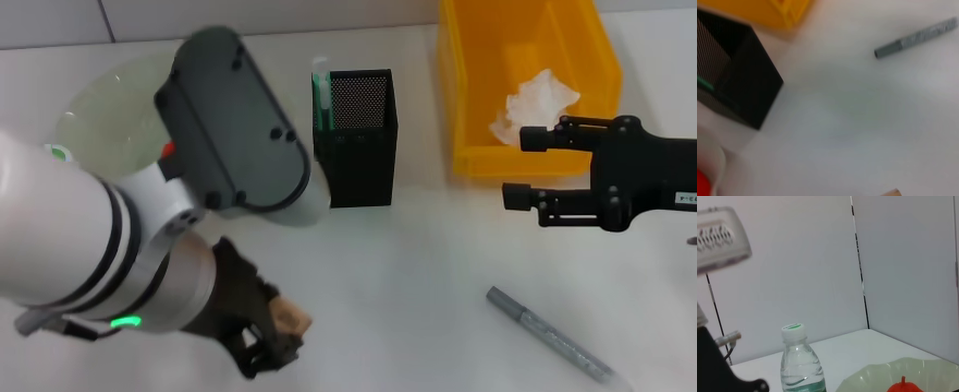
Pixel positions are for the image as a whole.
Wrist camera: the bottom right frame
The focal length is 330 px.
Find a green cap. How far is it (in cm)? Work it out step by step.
Location: (794, 334)
Endpoints: (781, 333), (805, 331)
Size in pixels = √((805 - 781)² + (333 - 331)²) = 24 px
Real size ≈ 3.1 cm
Distance = focal length · real size / size in pixels = 330 · 3.1 / 24 = 42.6 cm
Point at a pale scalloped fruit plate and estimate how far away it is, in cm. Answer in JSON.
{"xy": [865, 387], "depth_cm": 57.1}
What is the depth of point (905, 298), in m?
0.789
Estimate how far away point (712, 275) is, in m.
0.802
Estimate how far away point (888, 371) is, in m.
0.594
